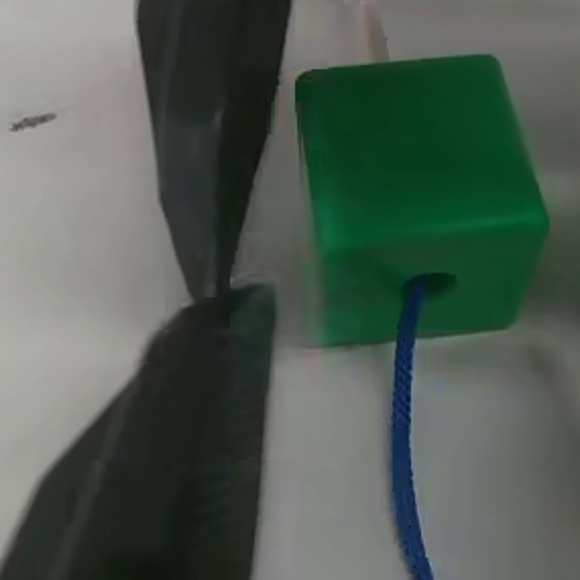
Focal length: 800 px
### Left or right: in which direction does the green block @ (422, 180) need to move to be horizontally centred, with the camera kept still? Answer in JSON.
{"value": "left"}

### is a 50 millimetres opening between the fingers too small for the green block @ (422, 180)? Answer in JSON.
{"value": false}

